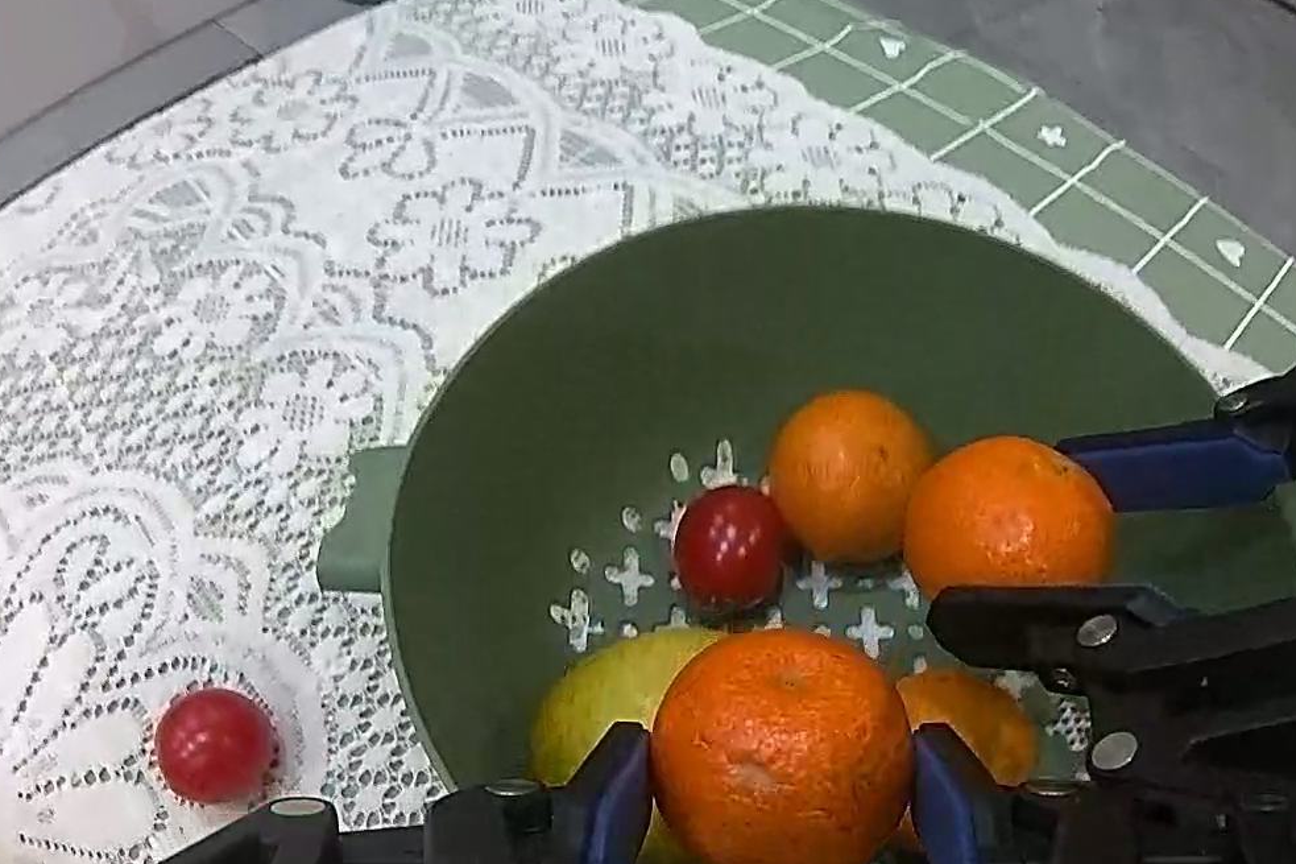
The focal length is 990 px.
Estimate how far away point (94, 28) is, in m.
1.013
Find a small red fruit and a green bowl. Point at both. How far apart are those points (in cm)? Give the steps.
Small red fruit: pixel (731, 540), depth ≈ 25.3 cm
Green bowl: pixel (510, 540), depth ≈ 23.1 cm
Gap across the image ≈ 5.2 cm
Depth gap = 25.3 − 23.1 = 2.2 cm
Total distance = √(gap across the image² + depth gap²) = √(5.2² + 2.2²) = 5.6 cm
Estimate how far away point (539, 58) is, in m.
0.423
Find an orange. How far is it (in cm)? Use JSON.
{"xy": [782, 736], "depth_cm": 13.5}
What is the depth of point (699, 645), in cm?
19.7
